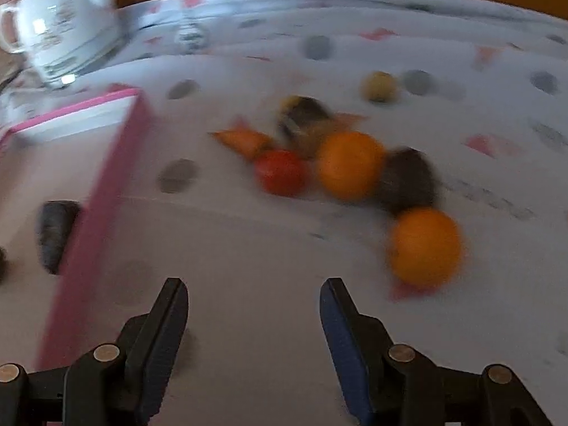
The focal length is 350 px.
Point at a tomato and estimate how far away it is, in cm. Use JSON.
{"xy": [281, 172], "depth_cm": 20.3}
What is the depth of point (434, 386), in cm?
6.0
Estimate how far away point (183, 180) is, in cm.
23.6
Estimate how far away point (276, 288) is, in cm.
17.4
